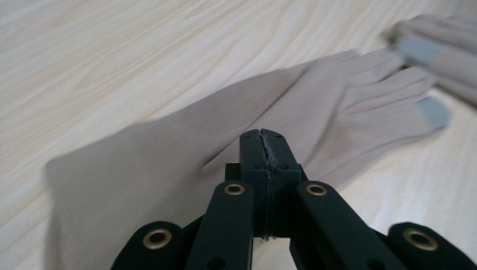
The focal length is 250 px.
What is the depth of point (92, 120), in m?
0.153
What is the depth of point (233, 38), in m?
0.194
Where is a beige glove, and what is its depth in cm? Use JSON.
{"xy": [140, 179], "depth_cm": 13.7}
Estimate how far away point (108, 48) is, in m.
0.182
